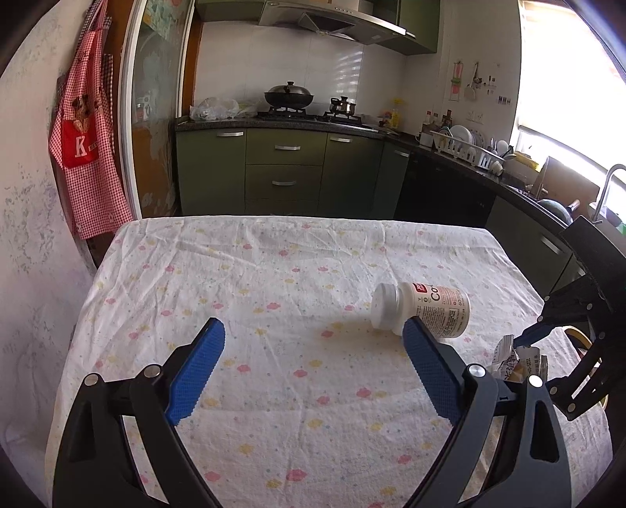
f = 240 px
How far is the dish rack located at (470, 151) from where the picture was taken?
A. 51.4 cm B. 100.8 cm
B.
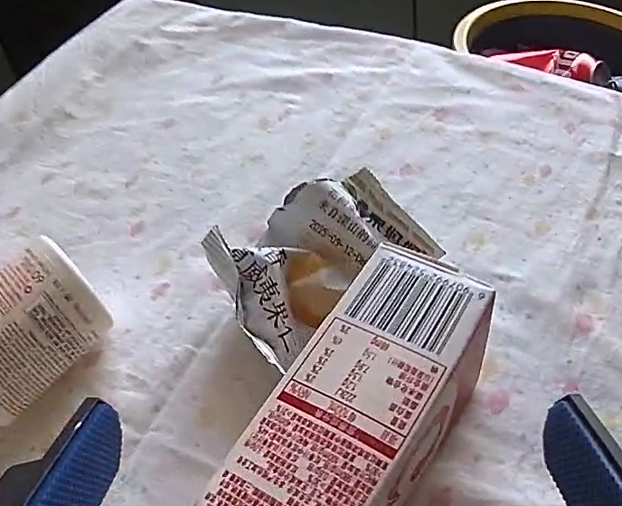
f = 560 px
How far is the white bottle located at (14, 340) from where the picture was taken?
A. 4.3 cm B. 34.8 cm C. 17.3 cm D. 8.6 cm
C.
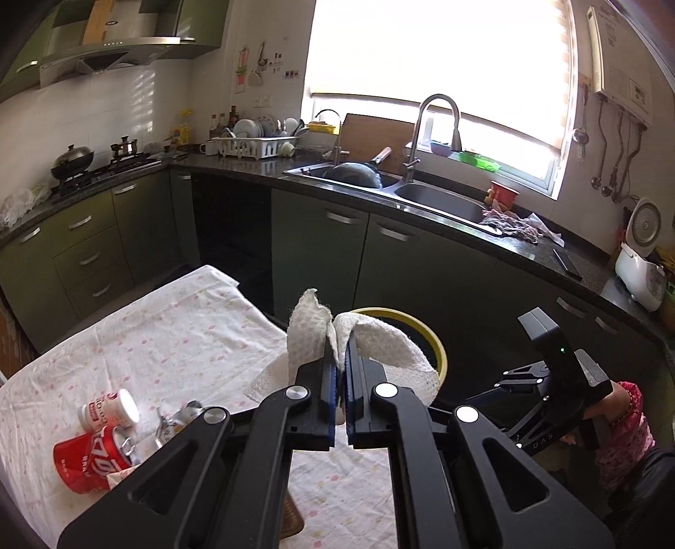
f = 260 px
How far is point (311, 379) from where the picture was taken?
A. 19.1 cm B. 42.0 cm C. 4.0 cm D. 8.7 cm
D.
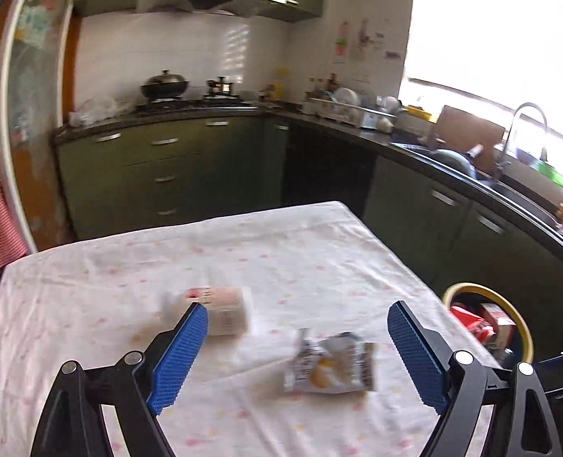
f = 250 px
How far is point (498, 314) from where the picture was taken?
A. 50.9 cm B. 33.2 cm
B.
